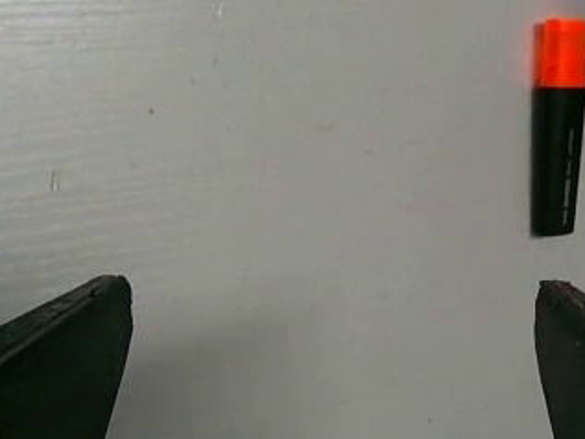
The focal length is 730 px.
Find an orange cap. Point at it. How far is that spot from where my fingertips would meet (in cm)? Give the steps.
Where the fingertips would meet: pixel (329, 295), depth ~ 14.9 cm
Orange cap: pixel (560, 39), depth ~ 34.1 cm
Forward = object depth - fingertip depth = 34.1 - 14.9 = 19.2 cm
Right of the fingertips ~ 10.2 cm
Down from the fingertips ~ -9.9 cm
Total distance = sqrt(forward**2 + right**2 + down**2) = sqrt(19.2**2 + 10.2**2 + (-9.9)**2) = 23.9 cm
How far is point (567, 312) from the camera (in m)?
0.127
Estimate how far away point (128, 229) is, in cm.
25.0
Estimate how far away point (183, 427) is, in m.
0.270
